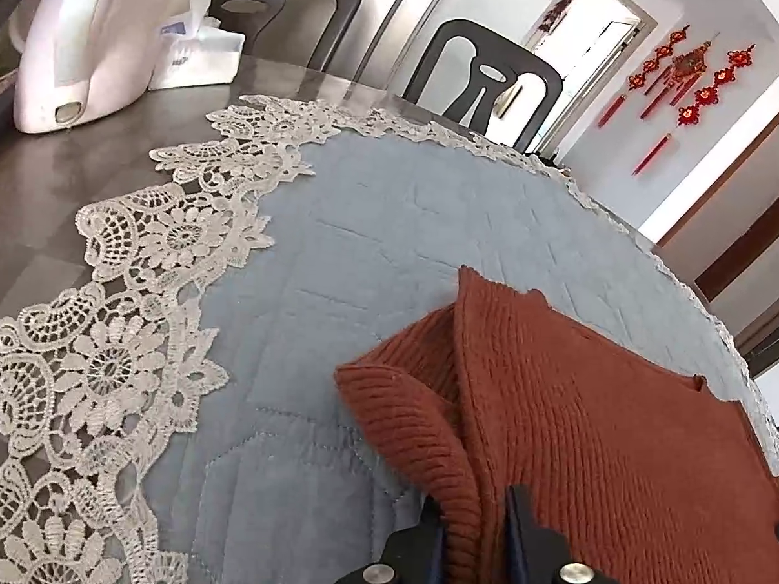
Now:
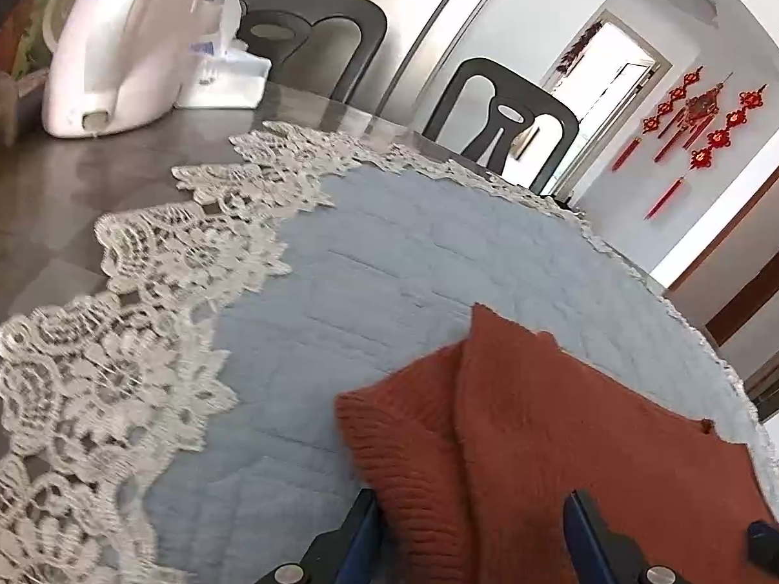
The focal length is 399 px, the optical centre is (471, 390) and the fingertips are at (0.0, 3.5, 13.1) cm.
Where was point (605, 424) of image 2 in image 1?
[596, 383]
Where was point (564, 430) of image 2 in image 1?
[555, 391]
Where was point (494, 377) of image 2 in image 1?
[487, 339]
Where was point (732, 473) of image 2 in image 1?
[725, 431]
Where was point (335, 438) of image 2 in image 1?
[330, 409]
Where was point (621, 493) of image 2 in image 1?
[614, 453]
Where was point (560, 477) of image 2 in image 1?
[553, 439]
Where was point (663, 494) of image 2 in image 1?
[656, 452]
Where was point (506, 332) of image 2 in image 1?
[495, 293]
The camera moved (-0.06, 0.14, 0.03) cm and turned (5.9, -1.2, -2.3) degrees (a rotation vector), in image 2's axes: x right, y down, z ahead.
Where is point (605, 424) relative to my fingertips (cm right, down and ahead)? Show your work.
Match in image 1: (596, 383)
Lens distortion: small
Corrected for the turn = (596, 383) rotated by (-5.9, 1.2, 2.3) degrees = (605, 430)
Shift in y = 430 - 424 = 6 px, too small to triangulate
Estimated depth ~ 20.0 cm
Right of the camera ~ 7.0 cm
Down from the camera ~ 1.8 cm
From the fingertips = (right, down, depth) - fingertips = (7.0, 1.8, 20.0) - (0.0, 3.5, 13.1) = (7.0, -1.7, 6.9) cm
Between the fingers? no
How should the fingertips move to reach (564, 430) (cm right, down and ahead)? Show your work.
Match in image 1: (555, 391)
Lens distortion: small
Corrected for the turn = (555, 391) rotated by (-5.9, 1.2, 2.3) degrees = (563, 436)
Shift in y = 436 - 430 = 6 px, too small to triangulate
Estimated depth ~ 17.5 cm
Right of the camera = (x - centre x) * depth / focal length = (564 - 471) * 17.5 / 399 = 4.1 cm
Down from the camera = (y - centre y) * depth / focal length = (430 - 390) * 17.5 / 399 = 1.8 cm
From the fingertips = (right, down, depth) - fingertips = (4.1, 1.8, 17.5) - (0.0, 3.5, 13.1) = (4.1, -1.7, 4.4) cm
Between the fingers? no
